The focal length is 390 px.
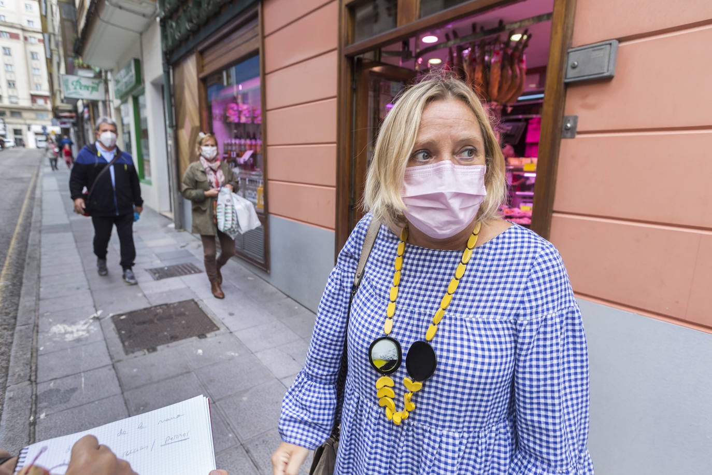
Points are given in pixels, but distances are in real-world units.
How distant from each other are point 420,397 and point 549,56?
1.97m

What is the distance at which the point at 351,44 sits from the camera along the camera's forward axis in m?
3.51

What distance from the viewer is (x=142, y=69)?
372 inches

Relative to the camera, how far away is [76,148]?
3681cm

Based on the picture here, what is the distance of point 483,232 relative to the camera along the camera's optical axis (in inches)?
43.3

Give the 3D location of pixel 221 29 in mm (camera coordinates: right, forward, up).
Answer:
(-1963, 5695, 3026)

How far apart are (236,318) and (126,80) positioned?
9784 millimetres

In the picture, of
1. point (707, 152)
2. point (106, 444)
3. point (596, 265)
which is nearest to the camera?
point (106, 444)

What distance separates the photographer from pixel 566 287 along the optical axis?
3.25 feet

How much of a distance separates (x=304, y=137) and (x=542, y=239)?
3.57 metres

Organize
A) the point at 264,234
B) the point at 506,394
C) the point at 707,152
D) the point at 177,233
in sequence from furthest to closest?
1. the point at 177,233
2. the point at 264,234
3. the point at 707,152
4. the point at 506,394

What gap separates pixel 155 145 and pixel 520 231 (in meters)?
10.1

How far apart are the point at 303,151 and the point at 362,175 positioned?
0.85m

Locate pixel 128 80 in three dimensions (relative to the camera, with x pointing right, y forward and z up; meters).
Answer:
(-6.05, 10.43, 4.18)

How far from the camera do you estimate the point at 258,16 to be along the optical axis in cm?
478

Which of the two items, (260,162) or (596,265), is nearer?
(596,265)

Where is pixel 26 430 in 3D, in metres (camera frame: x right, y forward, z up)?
(-2.03, 2.41, -1.18)

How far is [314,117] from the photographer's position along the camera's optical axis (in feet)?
13.5

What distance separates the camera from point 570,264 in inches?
84.4

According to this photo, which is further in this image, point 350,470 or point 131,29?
point 131,29

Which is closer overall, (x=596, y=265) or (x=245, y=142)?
(x=596, y=265)

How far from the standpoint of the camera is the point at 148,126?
31.4 feet

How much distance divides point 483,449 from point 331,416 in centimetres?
49
